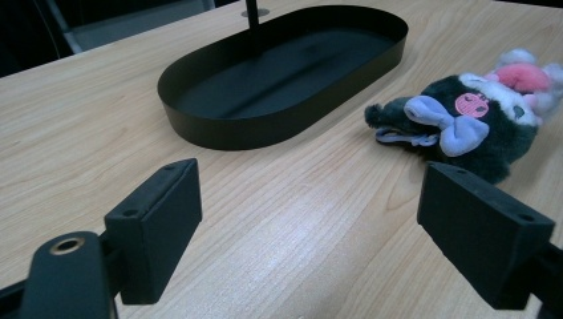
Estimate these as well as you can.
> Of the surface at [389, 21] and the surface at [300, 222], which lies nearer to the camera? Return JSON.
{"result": "surface at [300, 222]"}
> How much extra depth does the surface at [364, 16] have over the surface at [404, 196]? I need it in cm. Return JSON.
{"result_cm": 18.9}
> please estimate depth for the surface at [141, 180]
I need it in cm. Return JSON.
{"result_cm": 21.2}
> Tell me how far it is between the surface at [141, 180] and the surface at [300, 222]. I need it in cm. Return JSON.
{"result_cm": 12.2}
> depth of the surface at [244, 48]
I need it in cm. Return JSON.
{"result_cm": 34.2}
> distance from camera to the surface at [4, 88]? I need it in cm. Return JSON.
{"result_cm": 34.1}
